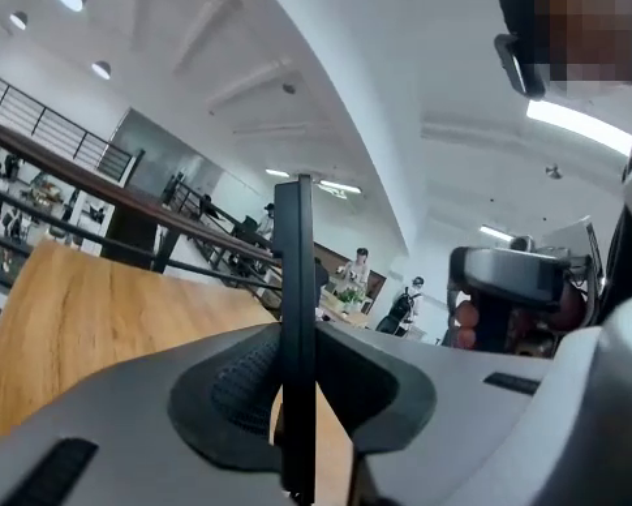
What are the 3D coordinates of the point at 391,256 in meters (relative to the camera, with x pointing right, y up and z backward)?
(1.935, -0.106, -4.937)

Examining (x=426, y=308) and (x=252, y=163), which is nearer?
(x=426, y=308)

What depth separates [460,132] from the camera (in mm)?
2112

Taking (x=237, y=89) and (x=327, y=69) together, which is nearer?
(x=327, y=69)

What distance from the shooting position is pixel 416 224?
401.2 cm

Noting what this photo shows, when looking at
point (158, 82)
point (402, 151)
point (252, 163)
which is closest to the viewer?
point (402, 151)

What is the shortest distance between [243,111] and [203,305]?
508.0 cm

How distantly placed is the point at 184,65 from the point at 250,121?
7.378ft

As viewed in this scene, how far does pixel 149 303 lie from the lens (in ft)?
1.63

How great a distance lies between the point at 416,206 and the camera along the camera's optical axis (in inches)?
138.03

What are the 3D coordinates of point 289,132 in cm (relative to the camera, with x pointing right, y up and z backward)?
(-57.9, 278.9, -401.3)

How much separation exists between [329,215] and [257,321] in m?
5.26

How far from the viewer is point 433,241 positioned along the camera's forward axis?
4.52 meters

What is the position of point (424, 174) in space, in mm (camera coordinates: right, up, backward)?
(2045, 1421, -3269)

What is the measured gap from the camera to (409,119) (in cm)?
203.7

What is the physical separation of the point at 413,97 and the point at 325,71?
5.803 ft

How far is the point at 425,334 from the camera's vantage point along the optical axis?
13.105ft

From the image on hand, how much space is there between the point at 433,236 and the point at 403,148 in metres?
3.14

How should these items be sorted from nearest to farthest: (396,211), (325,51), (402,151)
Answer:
1. (325,51)
2. (402,151)
3. (396,211)

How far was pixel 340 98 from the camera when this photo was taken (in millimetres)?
1068

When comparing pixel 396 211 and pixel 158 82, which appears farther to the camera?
pixel 158 82

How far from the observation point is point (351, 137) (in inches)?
57.03

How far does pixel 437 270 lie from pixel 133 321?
16.970ft
